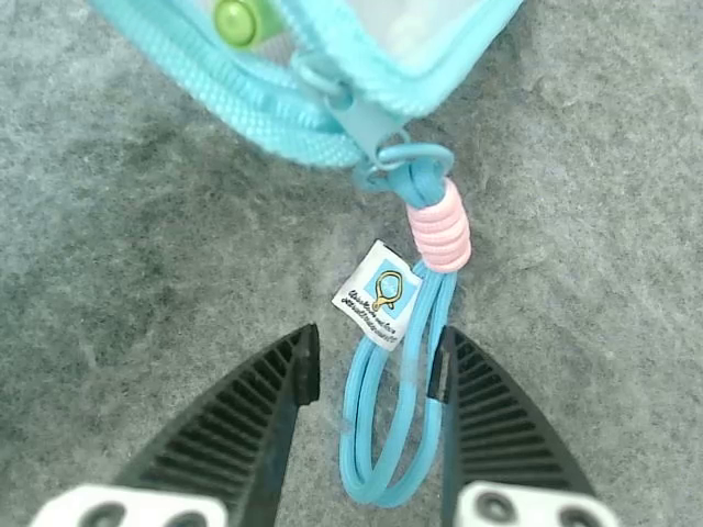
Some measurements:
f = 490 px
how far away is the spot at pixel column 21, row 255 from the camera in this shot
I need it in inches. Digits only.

6.9

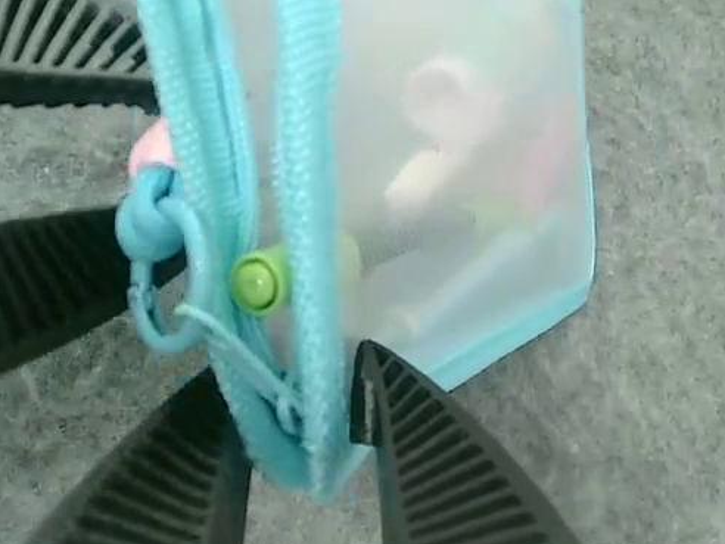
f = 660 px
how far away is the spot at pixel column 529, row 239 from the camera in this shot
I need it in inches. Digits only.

9.7

